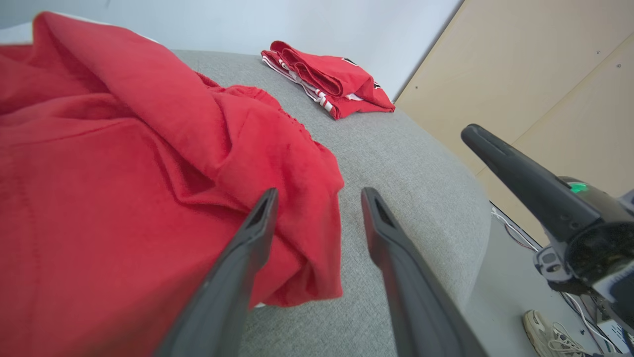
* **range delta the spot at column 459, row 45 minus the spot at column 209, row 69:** 24 inches
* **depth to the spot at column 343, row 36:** 31 inches
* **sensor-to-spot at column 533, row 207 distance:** 5 inches
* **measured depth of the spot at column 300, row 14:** 24 inches
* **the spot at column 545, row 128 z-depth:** 33 inches
